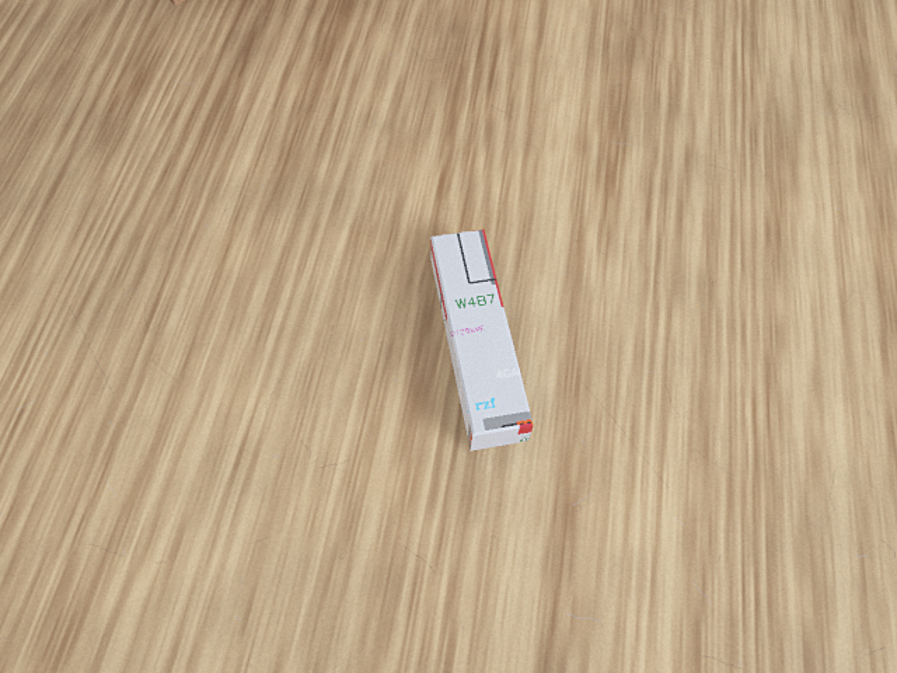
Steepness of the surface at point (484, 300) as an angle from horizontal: 0 degrees
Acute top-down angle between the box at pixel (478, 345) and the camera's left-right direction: 80 degrees
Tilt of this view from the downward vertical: 28 degrees
